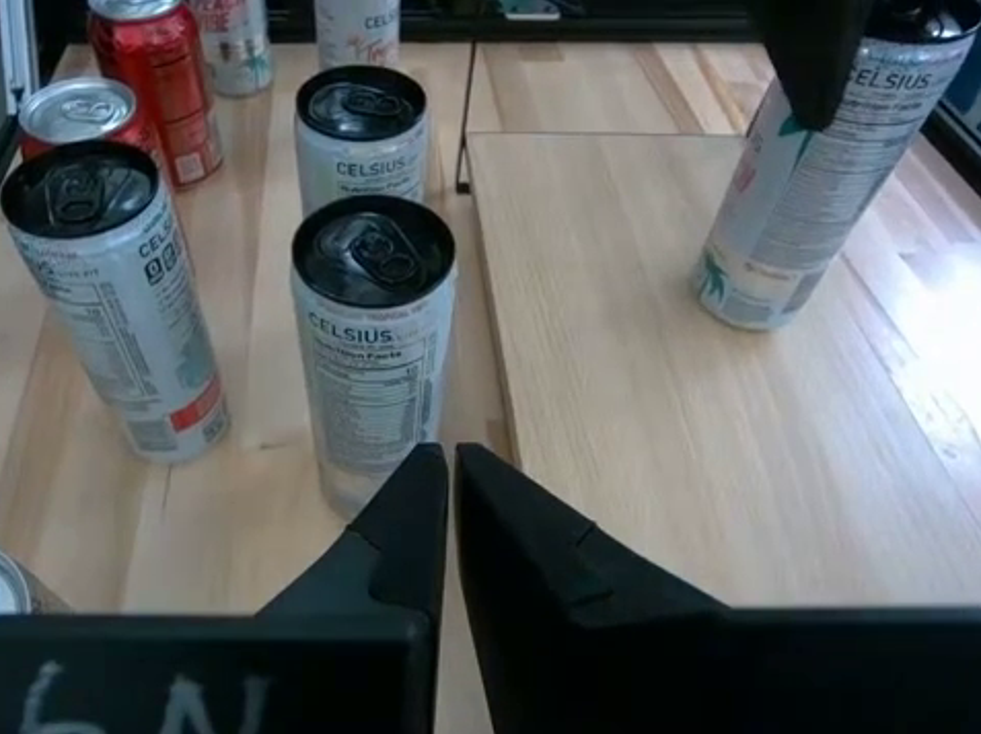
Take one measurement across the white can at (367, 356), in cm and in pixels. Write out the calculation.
Actual size ~ 5.0 cm
Edges: (303, 356), (445, 356)
Size in pixels = 445 - 303 = 142 px
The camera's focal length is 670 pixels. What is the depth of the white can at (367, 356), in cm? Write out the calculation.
Distance from the camera = focal length * actual size / size in pixels = 670 * 5.0 / 142 = 23.6 cm
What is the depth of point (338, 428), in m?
0.261
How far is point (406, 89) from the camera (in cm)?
28.2
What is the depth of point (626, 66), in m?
0.599
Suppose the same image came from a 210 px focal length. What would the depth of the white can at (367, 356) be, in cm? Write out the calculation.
Distance from the camera = focal length * actual size / size in pixels = 210 * 5.0 / 142 = 7.4 cm
